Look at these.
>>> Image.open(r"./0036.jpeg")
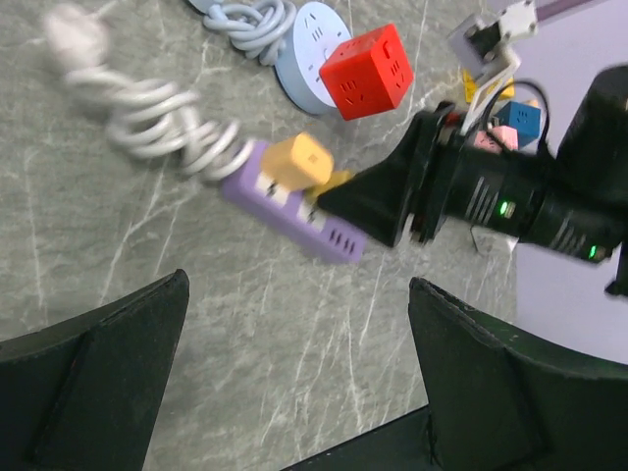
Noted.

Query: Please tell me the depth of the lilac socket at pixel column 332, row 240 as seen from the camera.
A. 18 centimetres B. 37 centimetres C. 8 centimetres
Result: B
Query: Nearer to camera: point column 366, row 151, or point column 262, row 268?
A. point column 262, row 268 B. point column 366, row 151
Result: A
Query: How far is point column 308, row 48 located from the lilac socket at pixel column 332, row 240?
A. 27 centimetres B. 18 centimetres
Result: B
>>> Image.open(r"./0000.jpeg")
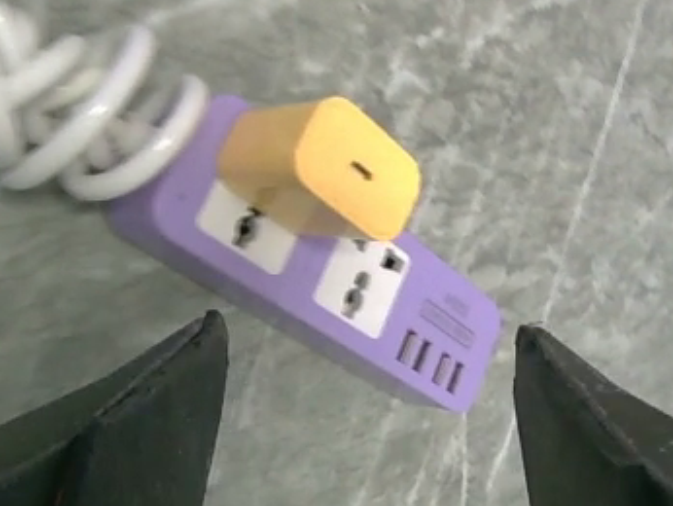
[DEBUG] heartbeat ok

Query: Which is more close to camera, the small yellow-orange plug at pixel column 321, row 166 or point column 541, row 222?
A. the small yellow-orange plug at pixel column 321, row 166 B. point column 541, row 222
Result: A
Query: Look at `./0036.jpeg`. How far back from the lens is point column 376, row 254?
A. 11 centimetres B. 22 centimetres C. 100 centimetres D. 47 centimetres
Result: D
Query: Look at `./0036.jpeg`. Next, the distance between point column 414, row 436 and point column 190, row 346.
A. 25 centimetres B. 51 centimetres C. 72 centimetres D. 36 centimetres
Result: D
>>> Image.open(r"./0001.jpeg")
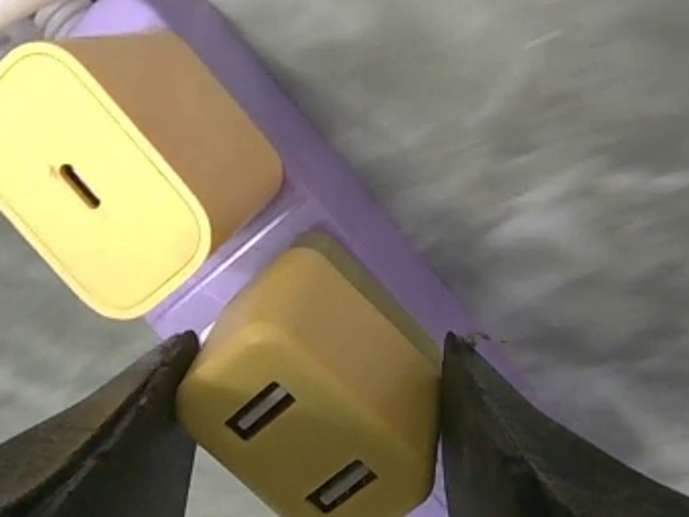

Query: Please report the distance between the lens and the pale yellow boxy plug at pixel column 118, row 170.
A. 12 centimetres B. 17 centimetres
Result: A
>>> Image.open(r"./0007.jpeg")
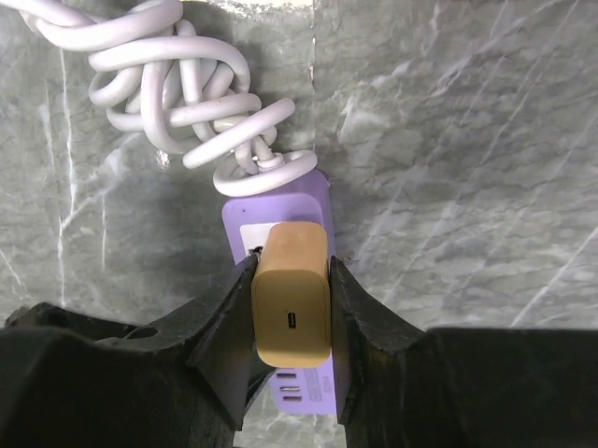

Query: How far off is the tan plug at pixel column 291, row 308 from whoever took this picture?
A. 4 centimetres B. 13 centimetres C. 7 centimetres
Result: B
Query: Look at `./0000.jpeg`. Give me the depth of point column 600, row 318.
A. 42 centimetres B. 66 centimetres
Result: A
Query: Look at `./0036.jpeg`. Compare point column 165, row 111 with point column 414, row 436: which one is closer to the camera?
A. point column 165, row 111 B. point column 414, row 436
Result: A
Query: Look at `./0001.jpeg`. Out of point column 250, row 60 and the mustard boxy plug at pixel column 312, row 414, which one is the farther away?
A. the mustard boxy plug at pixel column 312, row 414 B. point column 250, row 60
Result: B
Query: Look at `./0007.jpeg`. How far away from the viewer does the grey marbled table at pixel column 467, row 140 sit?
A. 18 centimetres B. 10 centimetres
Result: A
